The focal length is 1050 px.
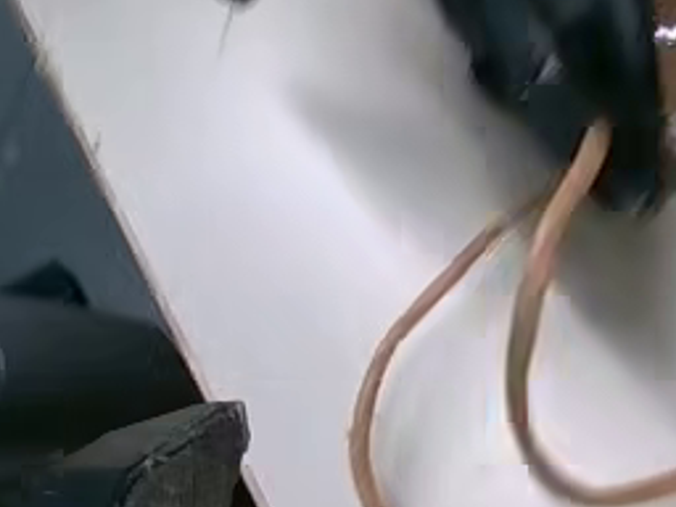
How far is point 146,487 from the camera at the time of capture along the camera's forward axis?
0.262 ft

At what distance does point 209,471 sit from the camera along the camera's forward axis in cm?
9.7

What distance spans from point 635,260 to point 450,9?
0.073 metres

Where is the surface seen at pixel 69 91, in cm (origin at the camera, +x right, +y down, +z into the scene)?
(-6.5, -3.9, 26.8)

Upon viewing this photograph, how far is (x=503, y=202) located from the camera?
23.0 cm

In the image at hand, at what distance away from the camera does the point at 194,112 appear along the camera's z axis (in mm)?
258

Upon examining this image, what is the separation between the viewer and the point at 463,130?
0.792 feet

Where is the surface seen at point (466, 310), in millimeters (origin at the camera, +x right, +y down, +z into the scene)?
(27, 12, 219)

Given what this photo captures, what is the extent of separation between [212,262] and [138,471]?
15.7 cm

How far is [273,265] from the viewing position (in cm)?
23.3

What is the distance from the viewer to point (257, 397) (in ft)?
0.713

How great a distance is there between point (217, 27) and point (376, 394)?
108 millimetres

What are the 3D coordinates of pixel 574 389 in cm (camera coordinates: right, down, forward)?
(4.8, 2.8, 20.6)

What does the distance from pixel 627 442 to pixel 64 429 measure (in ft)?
0.804

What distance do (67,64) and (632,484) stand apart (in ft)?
0.563

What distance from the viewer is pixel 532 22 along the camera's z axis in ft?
0.533

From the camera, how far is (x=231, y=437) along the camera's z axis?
0.342 feet
